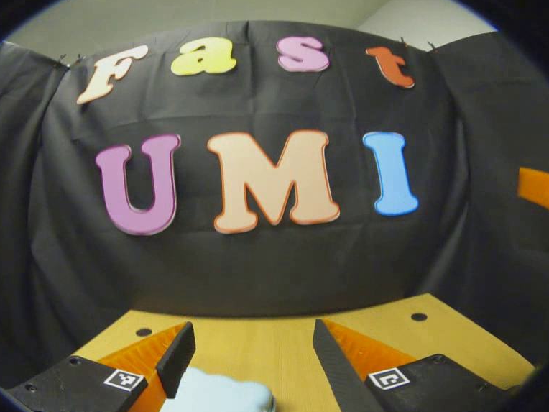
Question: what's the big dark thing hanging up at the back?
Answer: a black cloth backdrop

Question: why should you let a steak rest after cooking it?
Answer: resting lets the juices settle back into the meat so it stays moist when you cut it.

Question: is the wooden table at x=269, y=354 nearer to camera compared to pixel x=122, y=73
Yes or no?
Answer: Yes.

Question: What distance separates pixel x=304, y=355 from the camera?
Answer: 43.2 cm.

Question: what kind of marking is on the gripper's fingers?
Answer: small black and white square tags

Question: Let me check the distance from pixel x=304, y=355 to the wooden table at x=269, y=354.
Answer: 8.4 cm.

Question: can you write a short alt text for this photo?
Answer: a robot gripper hovers over a wooden table in front of a black cloth with colorful letters spelling "fast umi".

